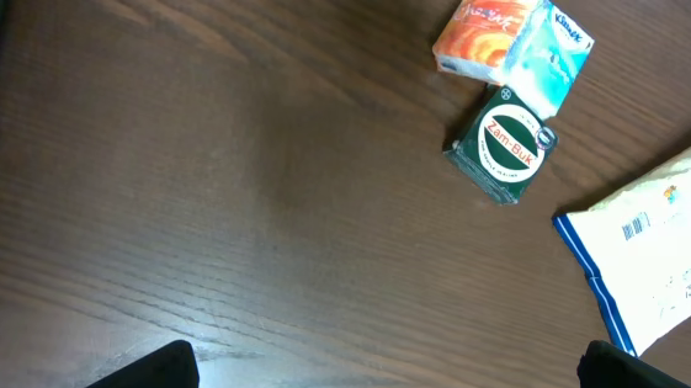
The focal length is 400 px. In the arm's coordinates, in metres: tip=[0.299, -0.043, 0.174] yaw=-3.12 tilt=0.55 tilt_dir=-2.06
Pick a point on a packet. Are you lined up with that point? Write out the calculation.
Packet: pixel (673, 239)
Spot straight below the gripper: (303, 276)
Offset right in the picture: about 0.315 m
Offset up in the picture: about 0.028 m
Picture right, in the arm's axes = (cos(yaw), sin(yaw)) = (cos(-3.12), sin(-3.12)) = (-1.000, -0.022)
Picture up, in the arm's axes = (-sin(yaw), cos(yaw)) = (0.022, -1.000)
Move = offset right * picture right + offset up * picture up = 0.315 * (-1.000, -0.022) + 0.028 * (0.022, -1.000) = (-0.314, -0.035) m
Target = tip + move = (0.299, -0.043) + (-0.314, -0.035) = (-0.015, -0.078) m
Length of the move = sqrt((-0.314)^2 + (-0.035)^2) = 0.316 m
Lined up (within 0.02 m)? 0.316 >= 0.02, so no
